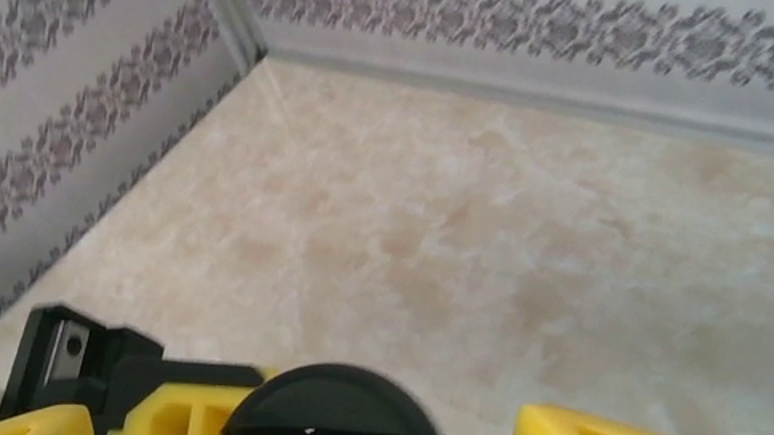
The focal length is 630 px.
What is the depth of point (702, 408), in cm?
40.0
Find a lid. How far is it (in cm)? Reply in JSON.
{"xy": [328, 411], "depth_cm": 12.7}
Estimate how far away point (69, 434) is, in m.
0.085
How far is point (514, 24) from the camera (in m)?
0.625
